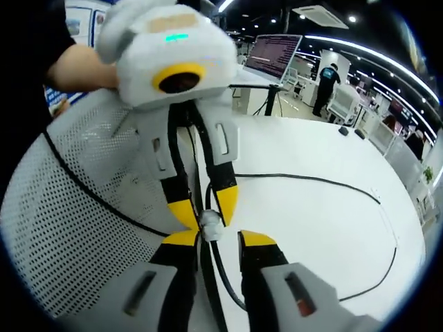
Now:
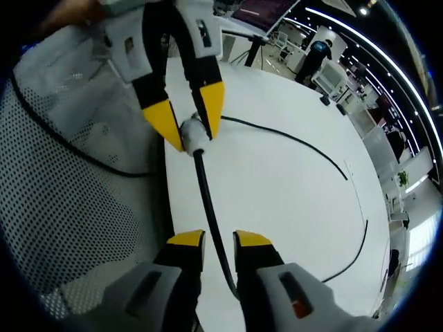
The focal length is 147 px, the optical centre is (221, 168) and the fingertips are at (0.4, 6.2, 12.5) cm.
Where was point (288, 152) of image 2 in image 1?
[313, 195]
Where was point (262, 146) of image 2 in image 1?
[288, 195]
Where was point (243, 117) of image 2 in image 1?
[266, 170]
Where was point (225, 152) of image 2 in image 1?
[253, 206]
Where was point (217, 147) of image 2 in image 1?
[244, 203]
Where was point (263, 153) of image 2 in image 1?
[289, 201]
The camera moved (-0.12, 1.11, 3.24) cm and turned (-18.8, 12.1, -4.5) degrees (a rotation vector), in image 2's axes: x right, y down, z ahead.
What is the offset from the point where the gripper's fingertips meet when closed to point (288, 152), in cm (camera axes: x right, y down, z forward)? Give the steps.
In image 1: (313, 195)
Lens distortion: too large to triangulate
Depth by eye ≈ 30.7 cm
Right of the camera ≈ 15.2 cm
Down from the camera ≈ -3.5 cm
Offset = (right, down, depth) − fingertips = (15.2, -3.5, 30.7) − (0.4, 6.2, 12.5) = (14.8, -9.7, 18.2) cm
Between the fingers? no
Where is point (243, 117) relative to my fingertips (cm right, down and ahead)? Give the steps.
In image 1: (266, 170)
Lens distortion: small
With the camera's turn undone = (266, 170) rotated by (18.8, -12.1, 4.5) degrees = (236, 123)
Disparity in x = 236 − 243 = -7 px, too small to triangulate
Depth by eye ≈ 31.4 cm
Right of the camera ≈ 4.9 cm
Down from the camera ≈ -11.5 cm
Offset = (right, down, depth) − fingertips = (4.9, -11.5, 31.4) − (0.4, 6.2, 12.5) = (4.5, -17.7, 18.9) cm
Between the fingers? no
